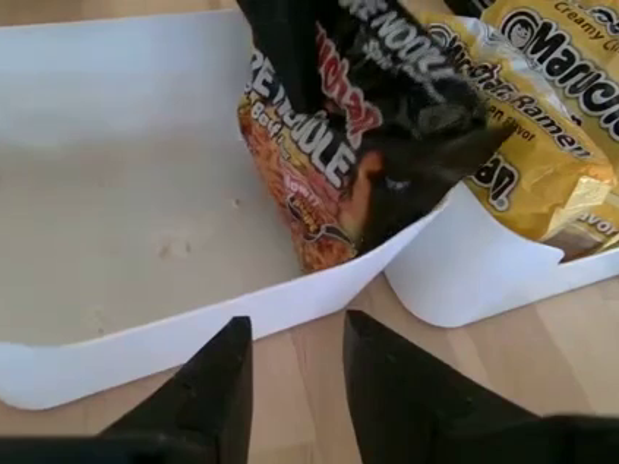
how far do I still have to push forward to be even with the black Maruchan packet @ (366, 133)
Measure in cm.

Roughly 7.8 cm ahead of the tips.

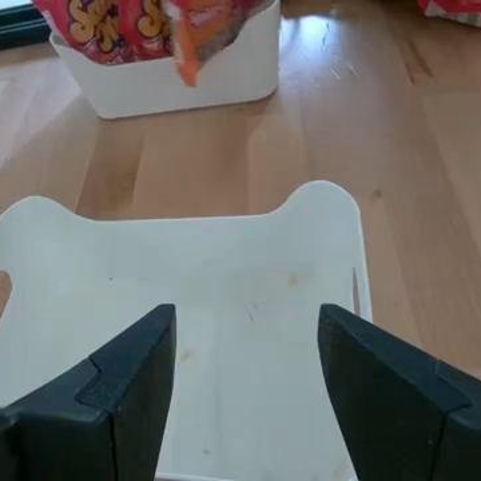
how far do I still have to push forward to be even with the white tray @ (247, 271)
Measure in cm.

Roughly 15.7 cm ahead of the tips.

